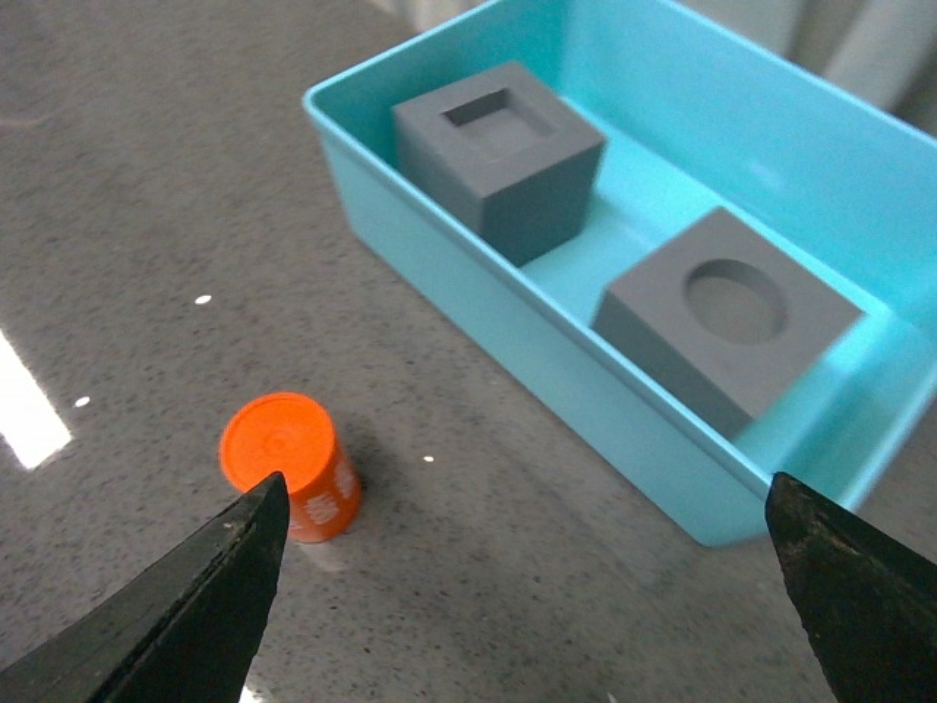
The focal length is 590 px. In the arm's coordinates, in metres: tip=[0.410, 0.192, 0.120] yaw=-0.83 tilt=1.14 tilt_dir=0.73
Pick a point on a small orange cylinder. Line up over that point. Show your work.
Small orange cylinder: at (284, 432)
Where the gripper would land: (472, 661)
Error right in the image ≈ -0.080 m
Error up in the image ≈ 0.072 m
Image right, in the arm's axes = (cos(yaw), sin(yaw)) = (cos(-0.83), sin(-0.83)) = (0.675, -0.738)
Image up, in the arm's axes = (-sin(yaw), cos(yaw)) = (0.738, 0.675)
Move = error right · image right + error up · image up = -0.080 · (0.675, -0.738) + 0.072 · (0.738, 0.675) = (-0.001, 0.108) m
Goal = tip + move = (0.410, 0.192) + (-0.001, 0.108) = (0.409, 0.300) m
Length of the move = √((-0.001)² + 0.108²) = 0.108 m
Lined up before moving (within 0.02 m)? 0.108 ≥ 0.02, so no
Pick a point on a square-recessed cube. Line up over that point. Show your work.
Square-recessed cube: at (489, 142)
Where the gripper would land: (472, 661)
Error right in the image ≈ 0.006 m
Error up in the image ≈ 0.266 m
Image right, in the arm's axes = (cos(yaw), sin(yaw)) = (cos(-0.83), sin(-0.83)) = (0.675, -0.738)
Image up, in the arm's axes = (-sin(yaw), cos(yaw)) = (0.738, 0.675)
Move = error right · image right + error up · image up = 0.006 · (0.675, -0.738) + 0.266 · (0.738, 0.675) = (0.200, 0.175) m
Goal = tip + move = (0.410, 0.192) + (0.200, 0.175) = (0.610, 0.367) m
Length of the move = √(0.200² + 0.175²) = 0.266 m
Lined up before moving (within 0.02 m)? 0.266 ≥ 0.02, so no
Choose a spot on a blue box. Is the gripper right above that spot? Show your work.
Blue box: at (710, 123)
Where the gripper would land: (472, 661)
Error right in the image ≈ 0.160 m
Error up in the image ≈ 0.325 m
Image right, in the arm's axes = (cos(yaw), sin(yaw)) = (cos(-0.83), sin(-0.83)) = (0.675, -0.738)
Image up, in the arm's axes = (-sin(yaw), cos(yaw)) = (0.738, 0.675)
Move = error right · image right + error up · image up = 0.160 · (0.675, -0.738) + 0.325 · (0.738, 0.675) = (0.348, 0.101) m
Goal = tip + move = (0.410, 0.192) + (0.348, 0.101) = (0.758, 0.293) m
Length of the move = √(0.348² + 0.101²) = 0.362 m
Lined up (within 0.02 m)? 0.362 ≥ 0.02, so no
